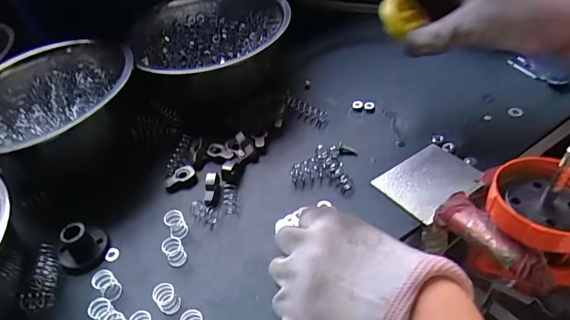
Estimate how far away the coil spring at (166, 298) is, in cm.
29.9
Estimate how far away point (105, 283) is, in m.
0.305
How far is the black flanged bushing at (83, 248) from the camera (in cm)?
33.4
